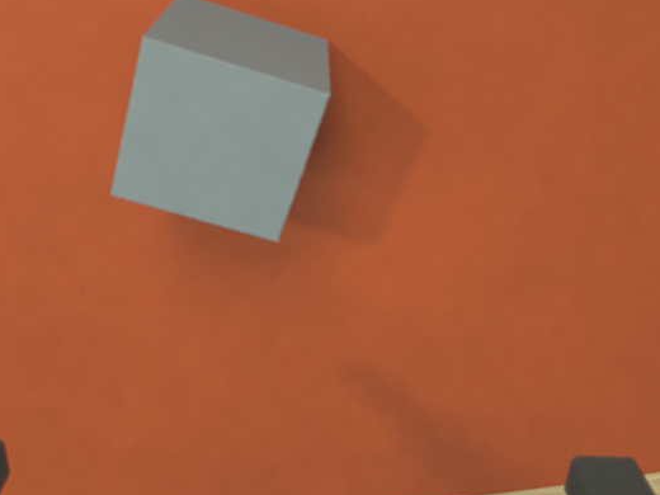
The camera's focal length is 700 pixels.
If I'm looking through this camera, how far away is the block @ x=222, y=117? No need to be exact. around 6 inches
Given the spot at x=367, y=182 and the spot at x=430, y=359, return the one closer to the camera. the spot at x=367, y=182
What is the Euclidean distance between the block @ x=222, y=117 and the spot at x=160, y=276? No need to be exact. around 4 inches
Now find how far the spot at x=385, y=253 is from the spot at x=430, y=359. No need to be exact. around 2 inches
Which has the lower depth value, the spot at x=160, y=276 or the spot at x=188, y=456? the spot at x=160, y=276
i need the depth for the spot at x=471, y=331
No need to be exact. around 10 inches
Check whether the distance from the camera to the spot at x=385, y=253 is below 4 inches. no
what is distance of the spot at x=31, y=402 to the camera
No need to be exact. around 11 inches
